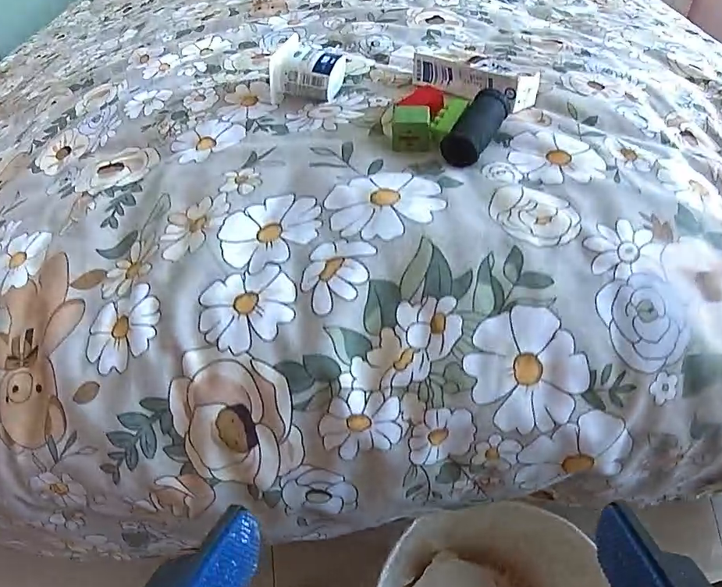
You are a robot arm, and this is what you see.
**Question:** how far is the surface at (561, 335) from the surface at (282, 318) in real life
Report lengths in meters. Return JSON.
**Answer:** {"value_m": 0.165}

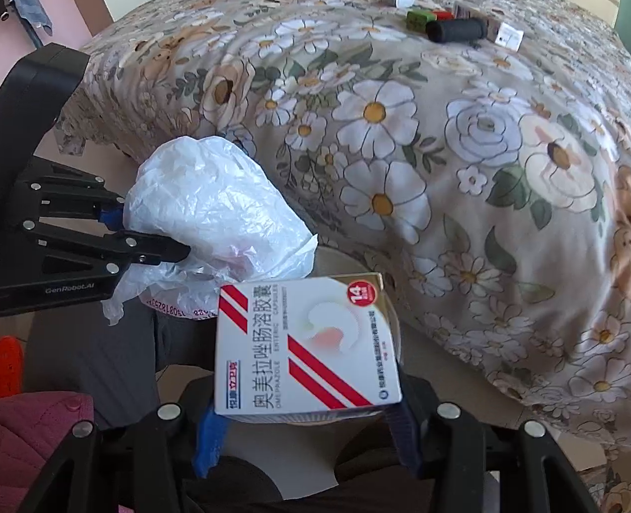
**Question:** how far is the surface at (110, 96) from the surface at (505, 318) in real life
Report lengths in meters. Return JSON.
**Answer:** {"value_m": 0.660}

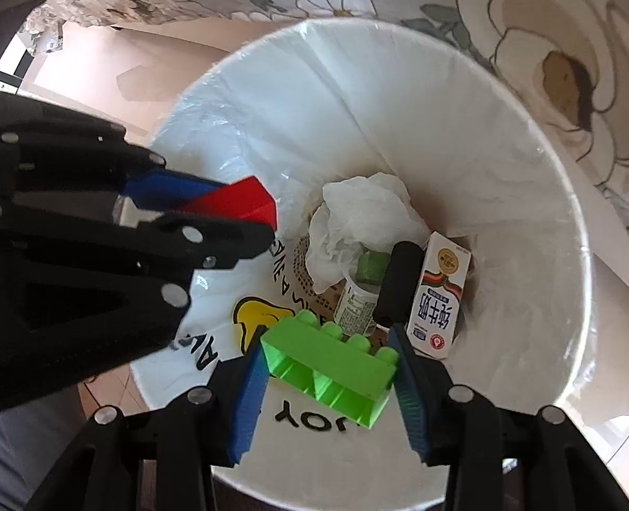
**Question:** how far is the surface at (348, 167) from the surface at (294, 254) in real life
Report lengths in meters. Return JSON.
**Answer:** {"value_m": 0.107}

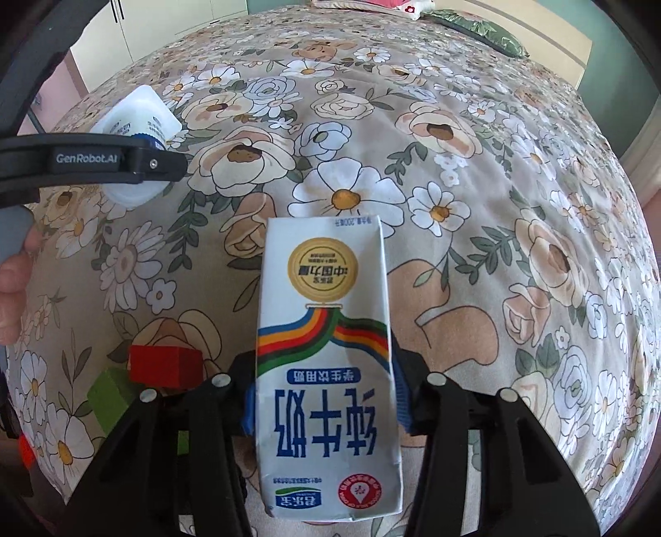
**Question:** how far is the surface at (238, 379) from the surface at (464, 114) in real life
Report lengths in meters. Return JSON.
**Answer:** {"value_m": 0.338}

